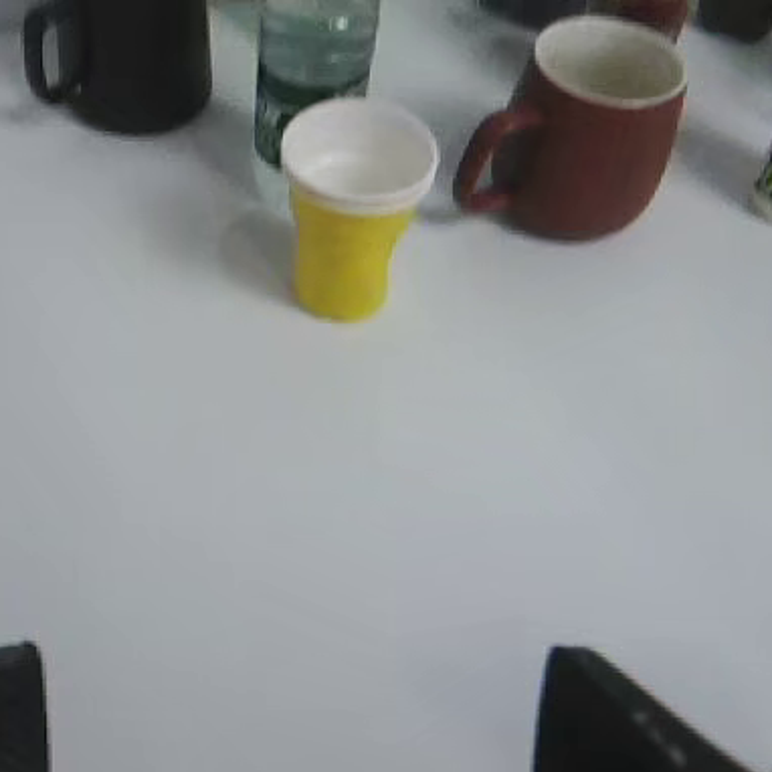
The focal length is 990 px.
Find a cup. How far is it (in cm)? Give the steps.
Location: (579, 146)
Opposite edges: (511, 102), (667, 158)
Size in the image = sqrt((667 - 511)^2 + (158 - 102)^2) = 166 px
Actual size: about 8.4 cm
Distance = focal length * actual size / size in the image = 990 * 8.4 / 166 = 50.1 cm
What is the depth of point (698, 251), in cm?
54.1
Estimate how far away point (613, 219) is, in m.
0.534
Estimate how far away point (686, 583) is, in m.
0.407
